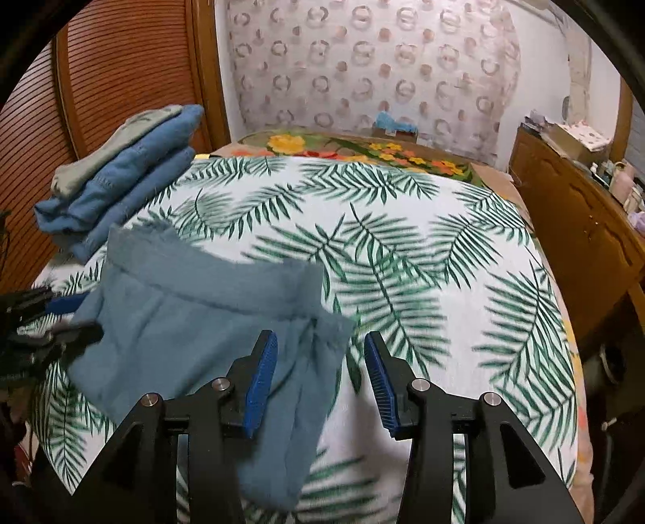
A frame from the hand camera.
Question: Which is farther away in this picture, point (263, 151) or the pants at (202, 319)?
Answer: Point (263, 151)

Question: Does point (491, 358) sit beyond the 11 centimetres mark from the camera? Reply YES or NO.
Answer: YES

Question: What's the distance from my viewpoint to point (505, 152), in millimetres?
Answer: About 1328 millimetres

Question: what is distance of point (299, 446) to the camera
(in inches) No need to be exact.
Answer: About 5 inches

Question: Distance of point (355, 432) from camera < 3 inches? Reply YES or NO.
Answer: NO

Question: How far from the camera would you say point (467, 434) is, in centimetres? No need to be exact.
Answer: About 6 centimetres

